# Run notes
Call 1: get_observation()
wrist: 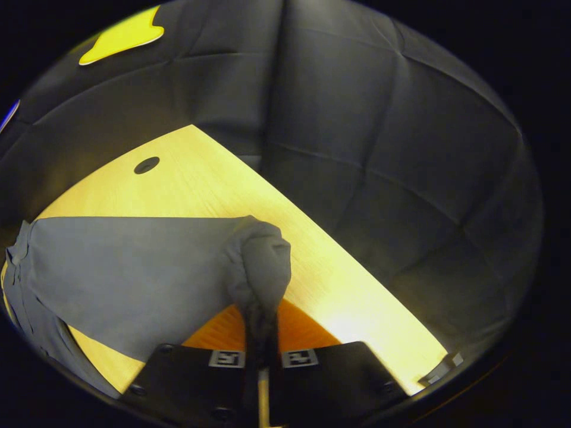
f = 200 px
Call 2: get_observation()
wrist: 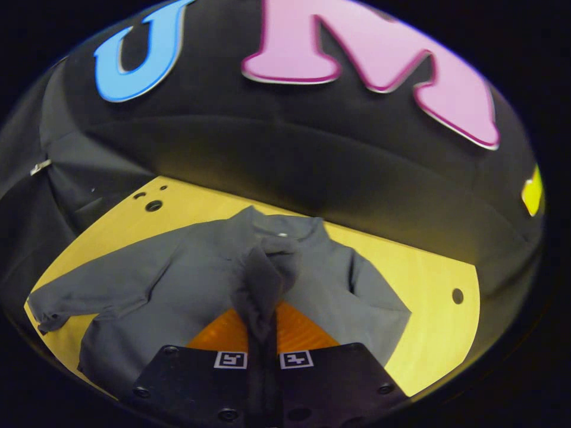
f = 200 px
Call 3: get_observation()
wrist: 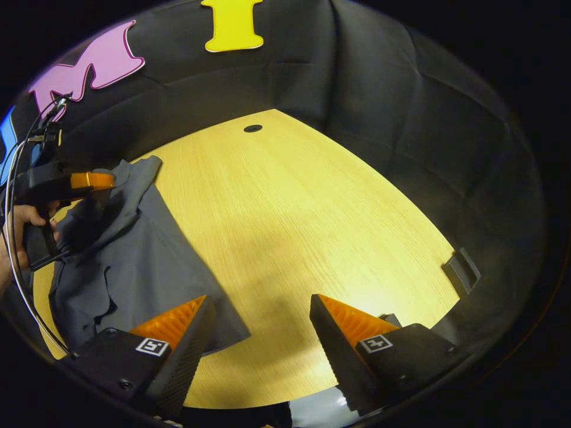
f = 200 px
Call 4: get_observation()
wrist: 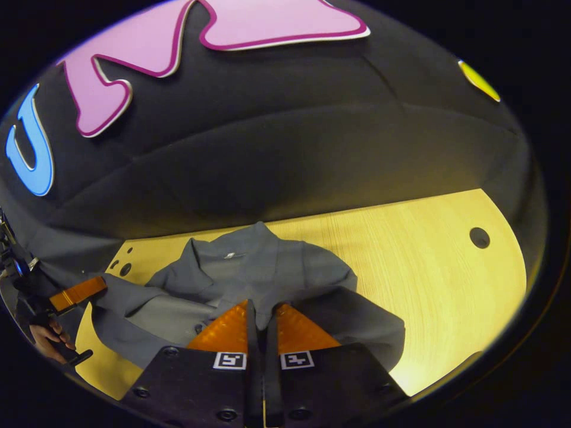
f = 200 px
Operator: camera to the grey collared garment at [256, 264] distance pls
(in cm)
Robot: about 29.4 cm
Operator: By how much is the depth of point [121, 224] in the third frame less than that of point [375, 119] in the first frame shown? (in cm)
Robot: 4.0 cm
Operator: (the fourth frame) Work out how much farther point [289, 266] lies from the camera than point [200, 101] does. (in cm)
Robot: about 13.5 cm
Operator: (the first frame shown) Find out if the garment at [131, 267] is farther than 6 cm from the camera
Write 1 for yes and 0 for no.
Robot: 1
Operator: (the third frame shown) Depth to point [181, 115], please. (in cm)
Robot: about 43.6 cm
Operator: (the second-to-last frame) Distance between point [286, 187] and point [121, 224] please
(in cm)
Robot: about 31.8 cm
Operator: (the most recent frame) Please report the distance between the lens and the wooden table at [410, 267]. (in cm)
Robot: about 23.2 cm
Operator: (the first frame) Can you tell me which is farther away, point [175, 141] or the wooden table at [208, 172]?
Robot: point [175, 141]
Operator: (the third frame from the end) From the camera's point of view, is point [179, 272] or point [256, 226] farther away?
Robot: point [256, 226]
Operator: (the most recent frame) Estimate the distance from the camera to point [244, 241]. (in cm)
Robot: about 34.1 cm
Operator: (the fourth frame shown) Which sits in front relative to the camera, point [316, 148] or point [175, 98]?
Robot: point [175, 98]
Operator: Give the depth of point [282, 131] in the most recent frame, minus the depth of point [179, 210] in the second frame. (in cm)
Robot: -22.7 cm
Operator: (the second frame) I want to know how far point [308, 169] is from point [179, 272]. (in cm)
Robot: about 30.1 cm
